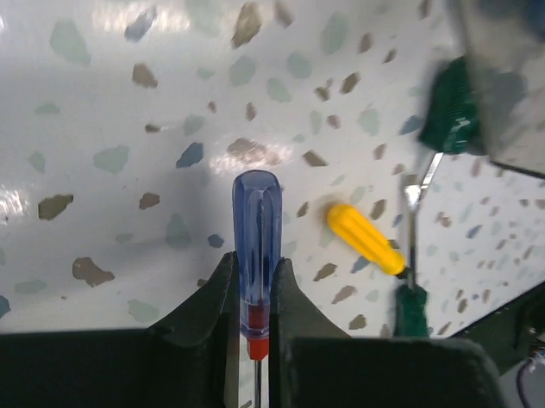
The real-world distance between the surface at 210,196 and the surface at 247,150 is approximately 1.2 in.
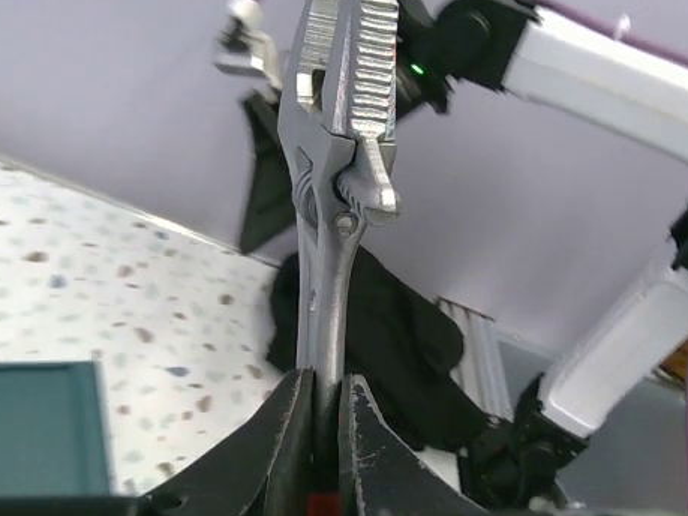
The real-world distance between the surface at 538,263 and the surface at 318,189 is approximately 29.4 in.
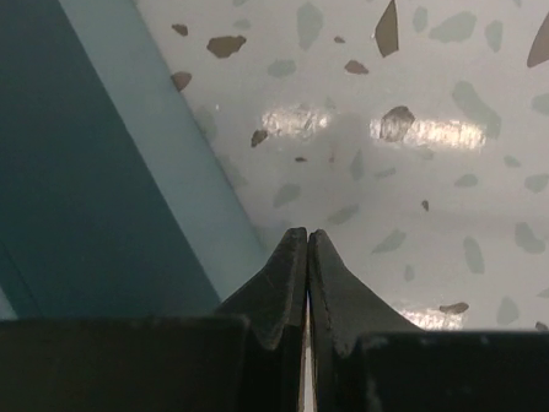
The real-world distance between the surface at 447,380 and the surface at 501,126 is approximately 8.7 in.
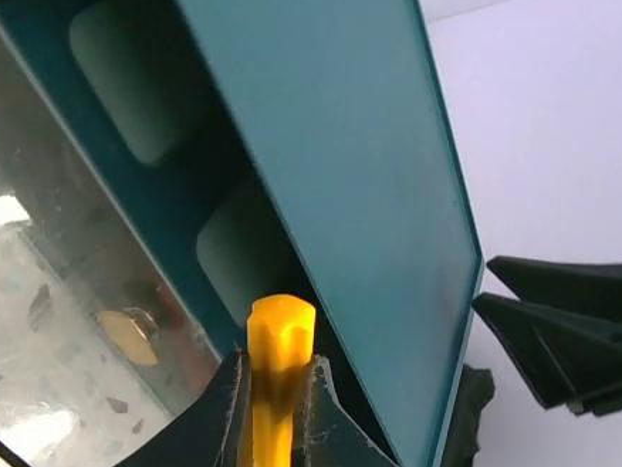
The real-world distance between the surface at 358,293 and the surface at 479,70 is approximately 25.9 in.
